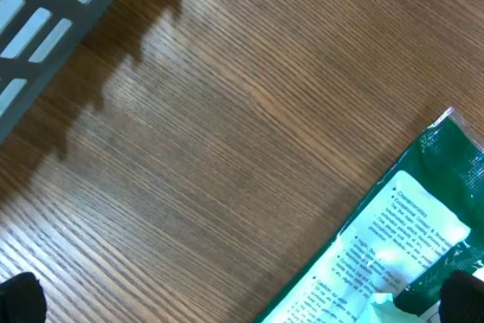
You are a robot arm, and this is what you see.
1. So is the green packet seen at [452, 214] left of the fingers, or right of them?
The green packet seen at [452, 214]? right.
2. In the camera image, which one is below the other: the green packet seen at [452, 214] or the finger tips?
In the camera image, the finger tips are below the green packet seen at [452, 214].
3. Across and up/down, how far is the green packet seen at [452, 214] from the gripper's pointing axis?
The gripper should go 12.0cm right and 5.4cm down.
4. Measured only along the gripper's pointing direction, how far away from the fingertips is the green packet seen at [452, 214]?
It's 11.4cm.
